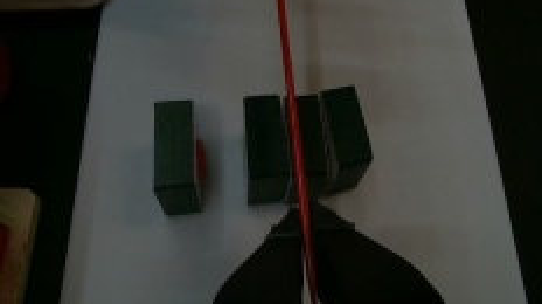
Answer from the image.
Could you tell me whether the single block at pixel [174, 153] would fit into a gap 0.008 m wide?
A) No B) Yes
A
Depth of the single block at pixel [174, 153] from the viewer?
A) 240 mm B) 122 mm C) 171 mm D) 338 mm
C
